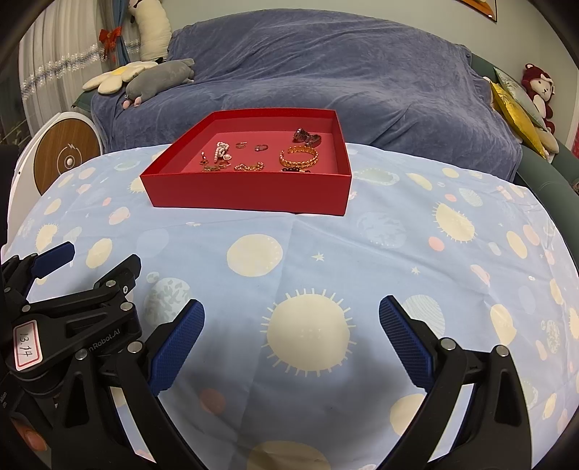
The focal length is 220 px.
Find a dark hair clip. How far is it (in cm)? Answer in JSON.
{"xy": [307, 137], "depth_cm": 36.0}
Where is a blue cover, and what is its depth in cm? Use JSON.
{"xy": [326, 65], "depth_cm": 87.4}
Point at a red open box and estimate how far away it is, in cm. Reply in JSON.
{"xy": [250, 195], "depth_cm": 22.6}
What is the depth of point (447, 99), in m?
0.75
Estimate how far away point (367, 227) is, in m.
0.22
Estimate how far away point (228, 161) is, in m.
0.33
